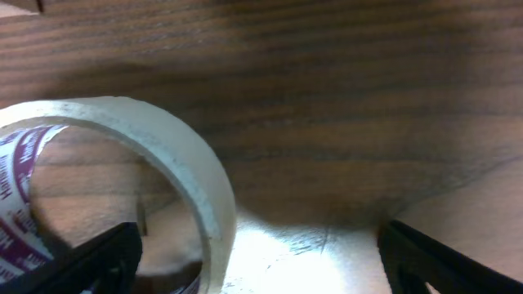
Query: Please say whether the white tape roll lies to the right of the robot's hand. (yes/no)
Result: no
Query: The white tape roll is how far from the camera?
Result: about 0.070m
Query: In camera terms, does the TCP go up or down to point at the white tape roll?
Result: up
